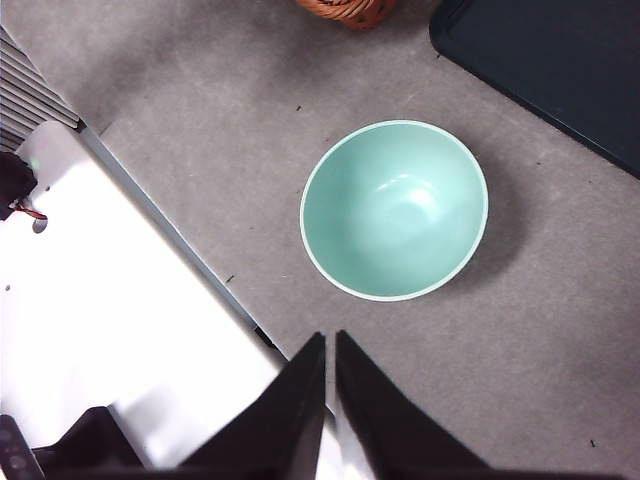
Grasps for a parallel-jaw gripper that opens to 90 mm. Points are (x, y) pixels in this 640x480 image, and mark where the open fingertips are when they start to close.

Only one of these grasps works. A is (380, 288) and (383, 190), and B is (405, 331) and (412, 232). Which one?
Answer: B

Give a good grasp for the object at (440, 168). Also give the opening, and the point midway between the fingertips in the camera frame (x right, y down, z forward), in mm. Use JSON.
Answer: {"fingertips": [[388, 339], [395, 228]], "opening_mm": 75, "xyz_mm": [43, 29, 300]}

